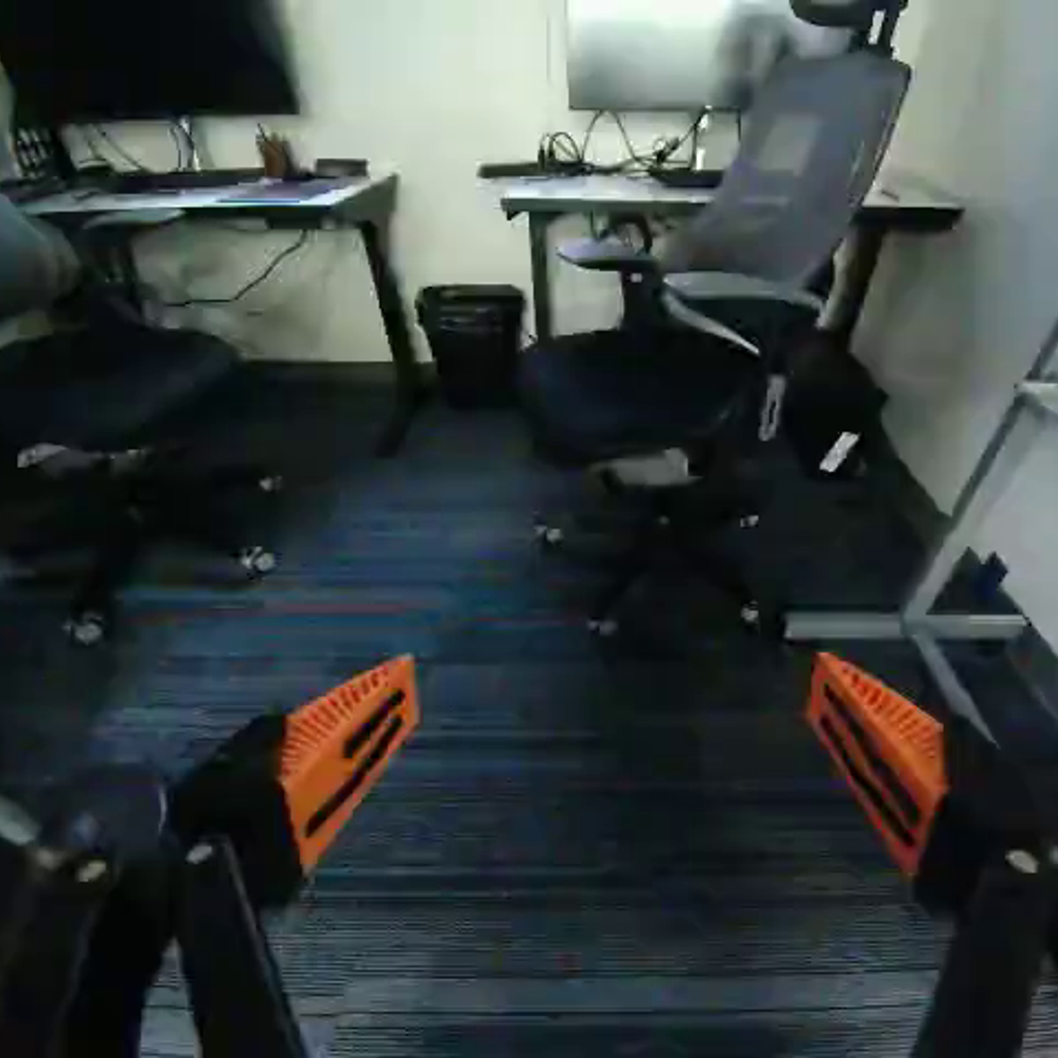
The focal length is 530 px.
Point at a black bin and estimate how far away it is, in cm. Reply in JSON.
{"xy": [472, 325], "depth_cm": 188.0}
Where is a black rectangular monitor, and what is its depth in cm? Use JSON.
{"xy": [84, 60], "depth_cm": 141.2}
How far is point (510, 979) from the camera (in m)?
0.783
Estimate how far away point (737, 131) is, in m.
1.638
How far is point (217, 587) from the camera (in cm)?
136.1
